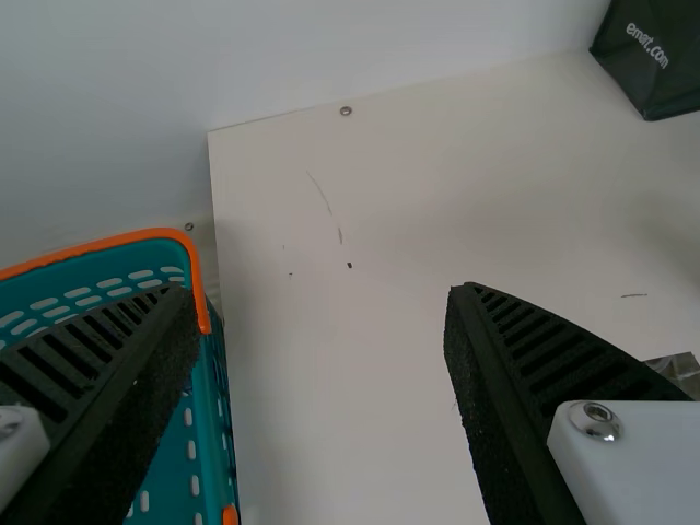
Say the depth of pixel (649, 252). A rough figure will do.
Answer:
39 cm.
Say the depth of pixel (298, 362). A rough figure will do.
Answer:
38 cm.
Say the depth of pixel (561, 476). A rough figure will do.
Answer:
6 cm.
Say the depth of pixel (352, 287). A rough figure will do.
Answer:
40 cm.
